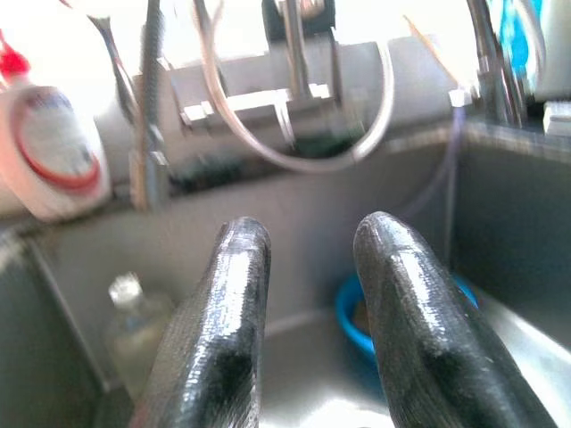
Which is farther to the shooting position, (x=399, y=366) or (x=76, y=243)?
(x=76, y=243)

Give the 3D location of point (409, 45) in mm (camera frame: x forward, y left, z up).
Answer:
(459, -158, 219)

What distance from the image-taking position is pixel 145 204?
0.228 meters

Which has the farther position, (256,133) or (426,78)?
(426,78)

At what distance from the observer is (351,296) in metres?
0.456

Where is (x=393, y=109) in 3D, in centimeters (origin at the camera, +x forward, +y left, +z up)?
(47.0, -14.1, 13.8)

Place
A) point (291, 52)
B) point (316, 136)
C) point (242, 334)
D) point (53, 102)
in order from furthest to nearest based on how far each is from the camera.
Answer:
point (316, 136)
point (291, 52)
point (53, 102)
point (242, 334)

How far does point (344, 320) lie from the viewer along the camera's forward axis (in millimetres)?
418

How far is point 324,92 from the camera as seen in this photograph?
0.412 metres

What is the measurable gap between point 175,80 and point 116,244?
18.7 cm

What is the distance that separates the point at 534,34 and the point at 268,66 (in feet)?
0.876

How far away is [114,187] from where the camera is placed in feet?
1.315

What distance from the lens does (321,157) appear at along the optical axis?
1.337 feet

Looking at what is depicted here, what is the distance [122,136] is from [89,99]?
0.163 ft

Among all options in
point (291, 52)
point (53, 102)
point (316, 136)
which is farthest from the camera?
point (316, 136)

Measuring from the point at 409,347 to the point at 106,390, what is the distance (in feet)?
1.490

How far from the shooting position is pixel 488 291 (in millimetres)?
460

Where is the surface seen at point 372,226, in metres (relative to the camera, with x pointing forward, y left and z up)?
(0.092, -0.022, -0.003)

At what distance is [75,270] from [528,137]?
49.6 centimetres

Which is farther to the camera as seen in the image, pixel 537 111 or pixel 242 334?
pixel 537 111

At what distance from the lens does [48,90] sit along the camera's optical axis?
13.00 inches

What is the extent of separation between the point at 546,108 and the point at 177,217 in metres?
0.436

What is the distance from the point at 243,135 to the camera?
370 millimetres
